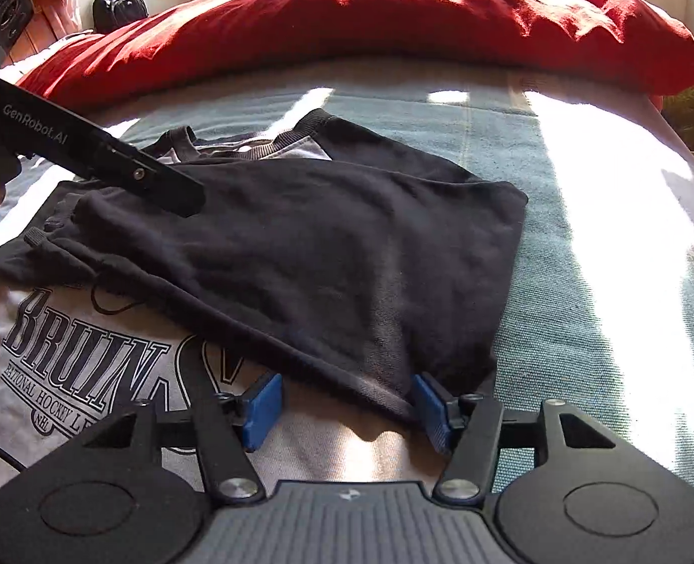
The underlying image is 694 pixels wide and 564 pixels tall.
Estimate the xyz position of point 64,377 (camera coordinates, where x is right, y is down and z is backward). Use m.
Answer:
(-0.173, 0.057, -0.177)

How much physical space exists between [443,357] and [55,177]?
592mm

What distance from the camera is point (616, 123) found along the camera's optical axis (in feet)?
1.069

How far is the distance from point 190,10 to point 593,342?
0.952 metres

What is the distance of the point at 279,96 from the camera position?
42.4cm

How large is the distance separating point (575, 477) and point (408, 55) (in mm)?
569

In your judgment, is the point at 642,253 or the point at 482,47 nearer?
the point at 642,253

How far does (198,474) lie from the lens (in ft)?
0.446

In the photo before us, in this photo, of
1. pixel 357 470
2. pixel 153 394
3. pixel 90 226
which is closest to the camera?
pixel 357 470

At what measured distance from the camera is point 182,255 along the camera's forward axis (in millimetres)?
210

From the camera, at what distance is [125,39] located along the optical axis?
0.641 meters

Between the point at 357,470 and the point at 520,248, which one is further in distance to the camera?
the point at 520,248

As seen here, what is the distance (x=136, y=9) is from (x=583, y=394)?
226.4 cm

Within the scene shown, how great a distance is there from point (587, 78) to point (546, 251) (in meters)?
0.424

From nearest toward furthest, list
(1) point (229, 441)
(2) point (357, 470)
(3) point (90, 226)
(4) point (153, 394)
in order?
(1) point (229, 441)
(2) point (357, 470)
(4) point (153, 394)
(3) point (90, 226)

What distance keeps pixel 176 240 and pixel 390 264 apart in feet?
0.452

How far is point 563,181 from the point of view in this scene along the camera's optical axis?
0.256m

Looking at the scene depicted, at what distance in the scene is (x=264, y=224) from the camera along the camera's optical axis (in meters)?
0.220

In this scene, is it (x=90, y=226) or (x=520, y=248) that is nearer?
(x=520, y=248)

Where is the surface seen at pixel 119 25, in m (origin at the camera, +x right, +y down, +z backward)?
(-1.139, -1.302, -1.290)

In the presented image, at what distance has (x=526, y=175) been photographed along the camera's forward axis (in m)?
0.264

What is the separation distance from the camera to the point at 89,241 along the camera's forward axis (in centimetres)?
23.7

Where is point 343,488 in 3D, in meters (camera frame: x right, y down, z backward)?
(-0.001, 0.035, -0.057)
